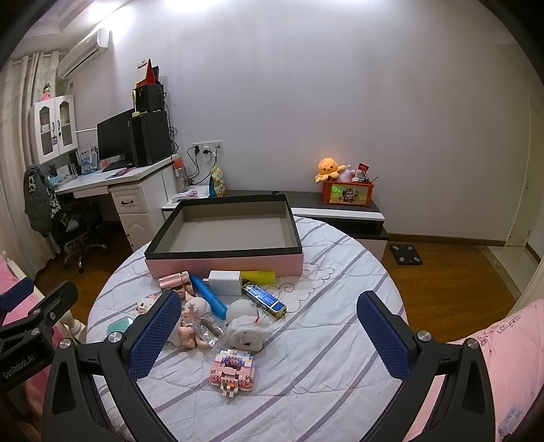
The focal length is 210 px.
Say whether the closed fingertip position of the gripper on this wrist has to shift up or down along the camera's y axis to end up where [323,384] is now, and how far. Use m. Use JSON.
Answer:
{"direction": "down", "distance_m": 0.139}

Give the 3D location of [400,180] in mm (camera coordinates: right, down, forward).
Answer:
(1029, -411, 1355)

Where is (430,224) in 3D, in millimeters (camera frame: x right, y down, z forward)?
(1479, -81, 1486)

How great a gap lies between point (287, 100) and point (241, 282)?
1315 mm

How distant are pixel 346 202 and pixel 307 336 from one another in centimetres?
120.1

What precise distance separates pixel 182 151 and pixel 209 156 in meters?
0.242

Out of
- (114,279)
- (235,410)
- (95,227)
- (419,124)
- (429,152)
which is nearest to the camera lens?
(235,410)

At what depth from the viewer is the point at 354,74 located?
1.021 meters

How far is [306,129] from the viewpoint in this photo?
1288 millimetres

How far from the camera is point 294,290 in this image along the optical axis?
33.0 centimetres

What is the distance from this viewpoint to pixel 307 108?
3.977 ft

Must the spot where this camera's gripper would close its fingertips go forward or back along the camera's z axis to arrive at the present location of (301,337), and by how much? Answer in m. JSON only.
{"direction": "forward", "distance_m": 0.123}

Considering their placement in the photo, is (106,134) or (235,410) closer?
(235,410)

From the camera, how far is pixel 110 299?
0.966 feet

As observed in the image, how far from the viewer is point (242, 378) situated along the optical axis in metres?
0.187

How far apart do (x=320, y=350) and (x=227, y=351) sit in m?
0.117

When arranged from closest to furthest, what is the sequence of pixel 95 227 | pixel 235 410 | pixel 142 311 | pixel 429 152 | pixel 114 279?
pixel 235 410 → pixel 142 311 → pixel 114 279 → pixel 429 152 → pixel 95 227

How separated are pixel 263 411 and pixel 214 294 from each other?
20.1cm

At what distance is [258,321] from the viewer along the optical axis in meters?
0.235

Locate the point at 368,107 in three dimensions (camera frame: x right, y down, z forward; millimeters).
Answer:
(688, -865, 1132)

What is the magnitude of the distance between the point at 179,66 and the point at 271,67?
0.702m

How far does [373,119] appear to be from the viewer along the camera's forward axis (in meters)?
1.171

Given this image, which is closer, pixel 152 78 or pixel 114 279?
pixel 114 279

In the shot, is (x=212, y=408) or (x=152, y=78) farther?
(x=152, y=78)

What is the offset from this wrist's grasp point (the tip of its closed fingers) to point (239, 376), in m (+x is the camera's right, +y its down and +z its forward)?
(-0.032, 0.121, 0.060)

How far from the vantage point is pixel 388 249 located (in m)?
1.524

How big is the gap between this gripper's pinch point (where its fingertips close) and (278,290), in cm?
21.0
